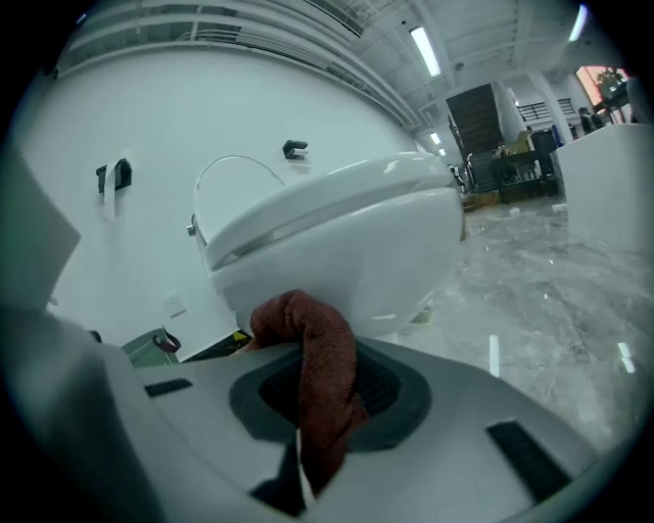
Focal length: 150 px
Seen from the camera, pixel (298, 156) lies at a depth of 104 centimetres.
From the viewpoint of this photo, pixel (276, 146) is 92 centimetres away.
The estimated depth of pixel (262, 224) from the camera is 10 centimetres.
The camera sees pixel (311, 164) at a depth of 111 centimetres.
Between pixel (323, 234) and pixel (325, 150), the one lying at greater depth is pixel (325, 150).
